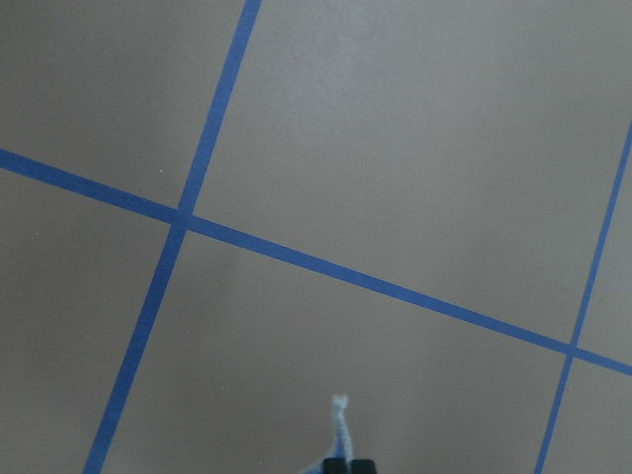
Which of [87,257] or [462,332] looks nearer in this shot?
[87,257]

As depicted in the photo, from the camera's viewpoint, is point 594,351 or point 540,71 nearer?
point 540,71

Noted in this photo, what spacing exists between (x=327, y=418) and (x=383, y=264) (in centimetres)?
12.5

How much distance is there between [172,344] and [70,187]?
0.115 meters

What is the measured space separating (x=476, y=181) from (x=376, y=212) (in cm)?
10.2

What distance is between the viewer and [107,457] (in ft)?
0.942

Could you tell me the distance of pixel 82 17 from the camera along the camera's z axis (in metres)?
0.267

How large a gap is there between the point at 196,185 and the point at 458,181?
0.216m

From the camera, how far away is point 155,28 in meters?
0.284

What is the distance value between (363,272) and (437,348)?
99 mm

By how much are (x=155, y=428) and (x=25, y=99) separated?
0.214 m

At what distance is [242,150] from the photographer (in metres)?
0.310

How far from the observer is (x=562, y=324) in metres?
0.447

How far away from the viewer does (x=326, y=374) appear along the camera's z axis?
0.346m

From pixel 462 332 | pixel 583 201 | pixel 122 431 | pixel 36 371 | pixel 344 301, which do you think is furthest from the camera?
pixel 583 201

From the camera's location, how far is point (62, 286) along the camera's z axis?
271mm

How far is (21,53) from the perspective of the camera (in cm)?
25.6

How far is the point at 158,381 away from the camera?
11.69 inches

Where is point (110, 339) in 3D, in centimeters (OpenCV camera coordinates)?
(-12.7, 6.1, 28.4)

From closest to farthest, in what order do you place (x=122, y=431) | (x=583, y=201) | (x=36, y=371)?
1. (x=36, y=371)
2. (x=122, y=431)
3. (x=583, y=201)

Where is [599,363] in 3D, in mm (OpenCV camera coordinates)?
(294, 129, 474)

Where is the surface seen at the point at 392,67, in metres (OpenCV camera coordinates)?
(0.058, -0.132, 0.353)

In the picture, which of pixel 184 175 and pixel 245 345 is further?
pixel 245 345
